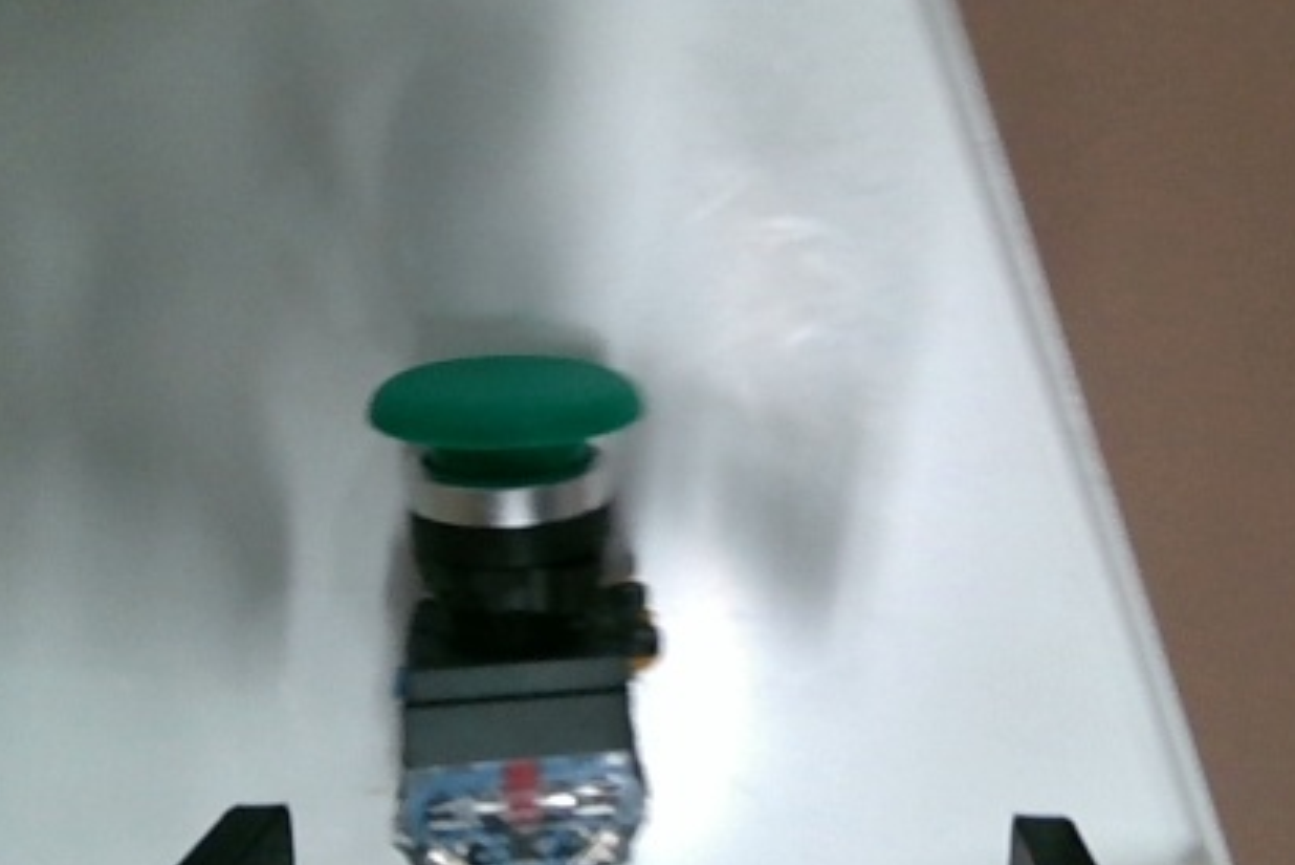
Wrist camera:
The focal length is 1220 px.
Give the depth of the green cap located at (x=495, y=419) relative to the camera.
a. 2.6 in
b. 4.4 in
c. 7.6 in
c
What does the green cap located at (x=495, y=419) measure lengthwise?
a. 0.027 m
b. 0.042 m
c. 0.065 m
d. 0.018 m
b
